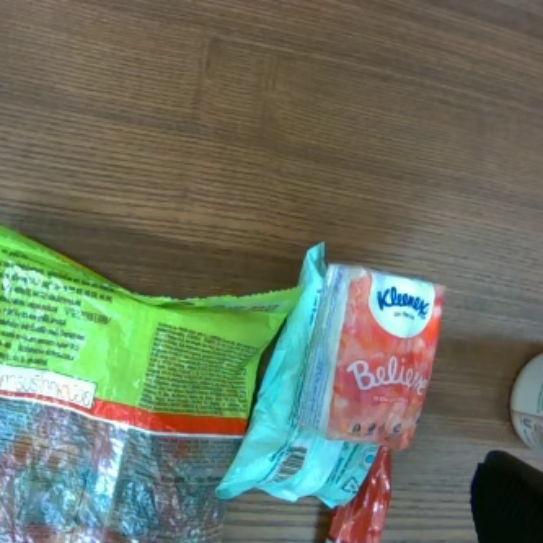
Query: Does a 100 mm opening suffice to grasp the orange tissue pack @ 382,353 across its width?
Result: yep
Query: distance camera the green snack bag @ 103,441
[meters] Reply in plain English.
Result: Looking through the camera, the green snack bag @ 103,441 is about 0.233 m away.
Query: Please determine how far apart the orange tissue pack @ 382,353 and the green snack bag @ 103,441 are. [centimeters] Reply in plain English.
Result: Measured in 3D, the distance from the orange tissue pack @ 382,353 to the green snack bag @ 103,441 is 12.6 cm.
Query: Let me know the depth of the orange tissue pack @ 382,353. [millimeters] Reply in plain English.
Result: The distance between the lens and the orange tissue pack @ 382,353 is 218 mm.
